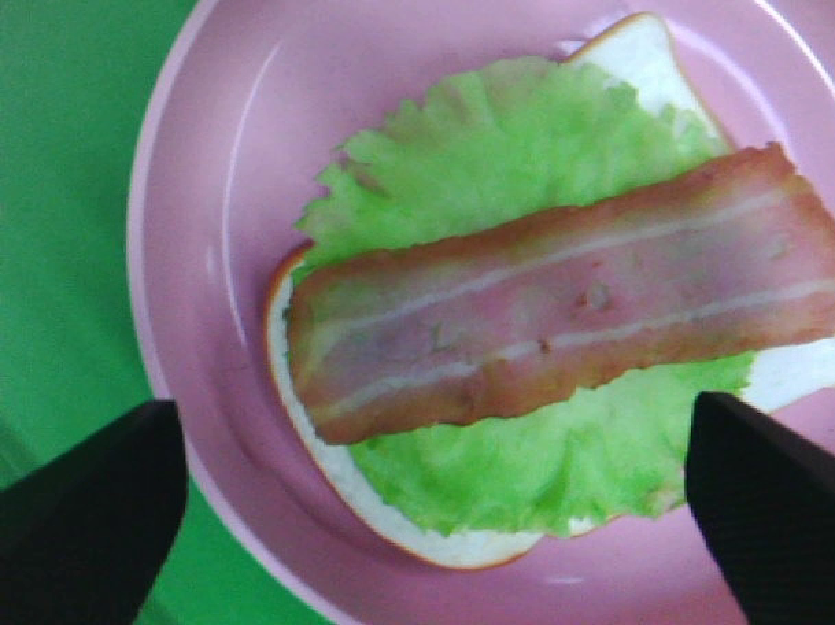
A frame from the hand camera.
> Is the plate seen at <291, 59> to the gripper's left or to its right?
left
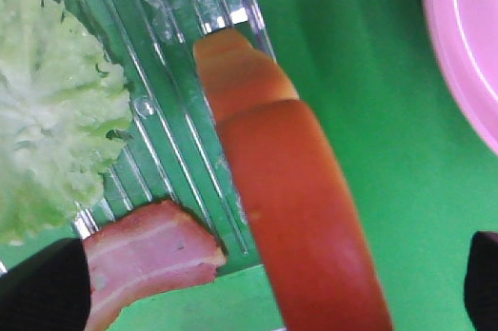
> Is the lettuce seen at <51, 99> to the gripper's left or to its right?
left
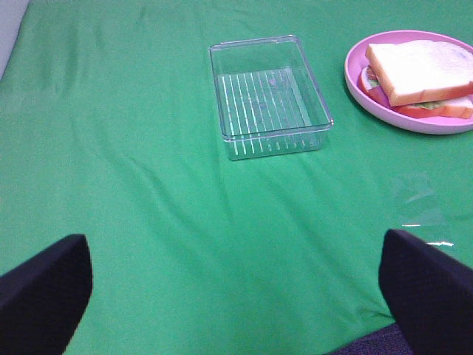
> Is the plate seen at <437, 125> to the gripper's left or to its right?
right
